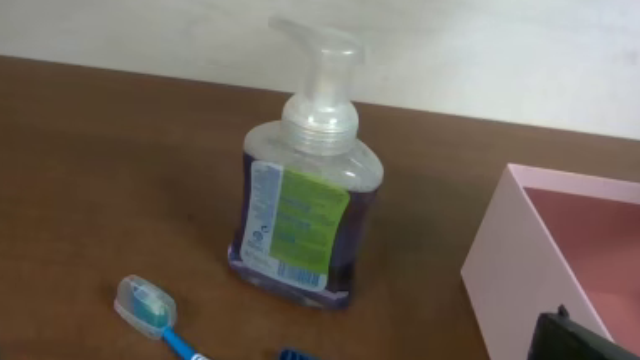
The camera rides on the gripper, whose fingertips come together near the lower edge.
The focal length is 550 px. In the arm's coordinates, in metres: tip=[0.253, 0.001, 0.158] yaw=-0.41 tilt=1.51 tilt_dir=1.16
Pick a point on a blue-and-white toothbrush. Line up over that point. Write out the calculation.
Blue-and-white toothbrush: pixel (146, 310)
Going straight down, the gripper lands: below the picture
Error right in the picture ≈ -0.047 m
Error up in the picture ≈ 0.152 m
Picture right, in the arm's axes = (cos(yaw), sin(yaw)) = (cos(-0.41), sin(-0.41)) = (0.917, -0.399)
Picture up, in the arm's axes = (-sin(yaw), cos(yaw)) = (0.399, 0.917)
Move = error right × picture right + error up × picture up = -0.047 × (0.917, -0.399) + 0.152 × (0.399, 0.917) = (0.018, 0.158) m
New position = tip + move = (0.253, 0.001) + (0.018, 0.158) = (0.271, 0.159) m
Distance to move = √(0.018² + 0.158²) = 0.159 m
Lined up to begin with (within 0.02 m)? 0.159 ≥ 0.02, so no
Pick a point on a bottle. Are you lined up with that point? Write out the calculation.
Bottle: pixel (310, 168)
Going straight down, the gripper lands: below the picture
Error right in the picture ≈ 0.031 m
Error up in the picture ≈ 0.185 m
Picture right, in the arm's axes = (cos(yaw), sin(yaw)) = (cos(-0.41), sin(-0.41)) = (0.917, -0.399)
Picture up, in the arm's axes = (-sin(yaw), cos(yaw)) = (0.399, 0.917)
Move = error right × picture right + error up × picture up = 0.031 × (0.917, -0.399) + 0.185 × (0.399, 0.917) = (0.102, 0.157) m
New position = tip + move = (0.253, 0.001) + (0.102, 0.157) = (0.355, 0.158) m
Distance to move = √(0.102² + 0.157²) = 0.187 m
Lined up (within 0.02 m)? 0.187 ≥ 0.02, so no
